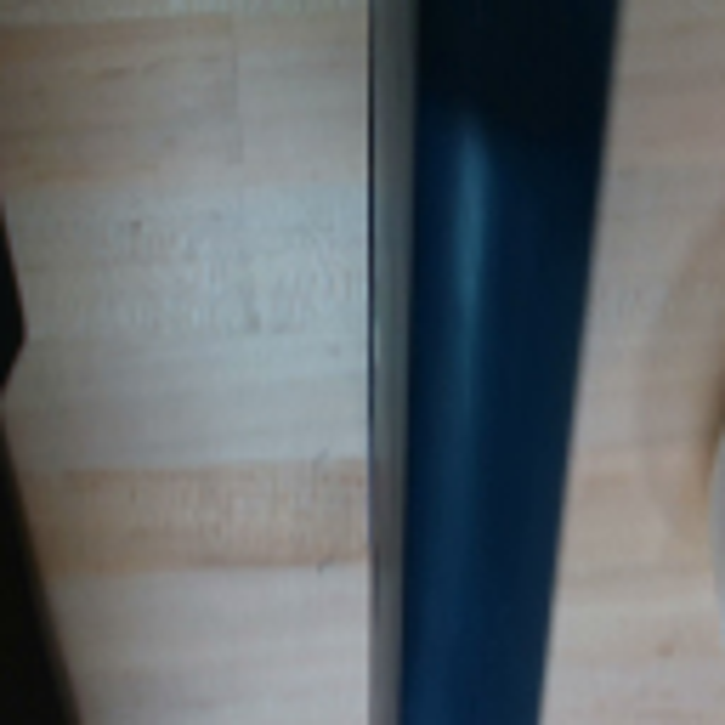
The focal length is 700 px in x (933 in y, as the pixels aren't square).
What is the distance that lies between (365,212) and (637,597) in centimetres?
14.9

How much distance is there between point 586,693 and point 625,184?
0.151 metres

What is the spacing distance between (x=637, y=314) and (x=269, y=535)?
0.452 ft

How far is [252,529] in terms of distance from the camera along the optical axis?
253mm

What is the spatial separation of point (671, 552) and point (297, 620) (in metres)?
0.138

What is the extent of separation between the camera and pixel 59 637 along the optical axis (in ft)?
0.889

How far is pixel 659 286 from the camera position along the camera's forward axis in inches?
8.75

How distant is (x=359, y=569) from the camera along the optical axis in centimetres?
25.8

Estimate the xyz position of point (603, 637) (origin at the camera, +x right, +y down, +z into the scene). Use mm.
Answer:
(91, 78, 267)

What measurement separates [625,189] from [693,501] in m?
0.091

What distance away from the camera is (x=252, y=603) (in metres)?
0.264

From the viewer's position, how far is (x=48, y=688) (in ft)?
0.908

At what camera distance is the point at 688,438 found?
239 mm

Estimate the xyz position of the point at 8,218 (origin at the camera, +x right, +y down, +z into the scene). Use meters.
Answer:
(-0.107, -0.032, 0.213)

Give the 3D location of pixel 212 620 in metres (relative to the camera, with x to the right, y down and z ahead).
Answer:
(-0.057, 0.074, 0.267)

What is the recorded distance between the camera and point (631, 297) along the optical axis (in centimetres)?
22.4

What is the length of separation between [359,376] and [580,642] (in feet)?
0.392

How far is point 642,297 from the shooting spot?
0.224 metres
